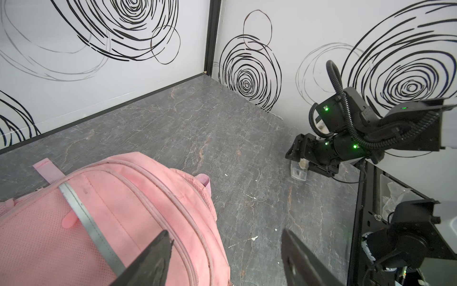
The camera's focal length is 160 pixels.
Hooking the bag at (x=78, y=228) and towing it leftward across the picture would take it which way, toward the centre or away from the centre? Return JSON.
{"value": "away from the centre"}
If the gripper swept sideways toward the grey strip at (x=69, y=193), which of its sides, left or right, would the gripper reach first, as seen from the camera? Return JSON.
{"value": "right"}
